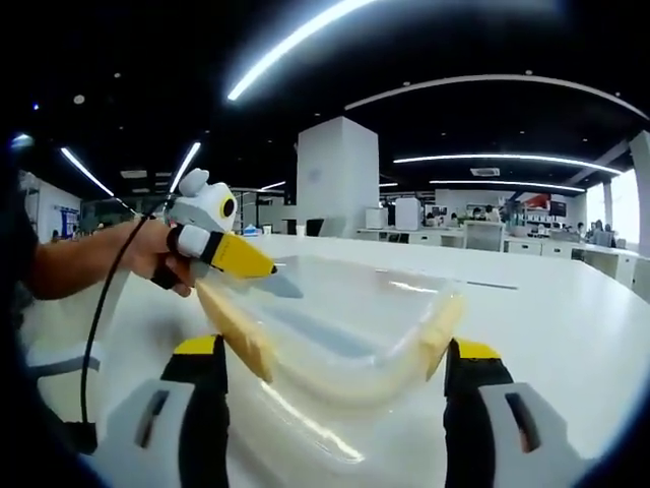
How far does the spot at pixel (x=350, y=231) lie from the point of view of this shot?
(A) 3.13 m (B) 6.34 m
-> A
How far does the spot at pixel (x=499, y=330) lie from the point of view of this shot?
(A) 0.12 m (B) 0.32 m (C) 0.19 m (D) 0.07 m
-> C
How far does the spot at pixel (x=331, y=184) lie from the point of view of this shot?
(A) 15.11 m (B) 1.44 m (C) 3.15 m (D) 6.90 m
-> C
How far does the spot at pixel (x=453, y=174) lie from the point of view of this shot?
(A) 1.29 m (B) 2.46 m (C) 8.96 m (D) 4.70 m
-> D
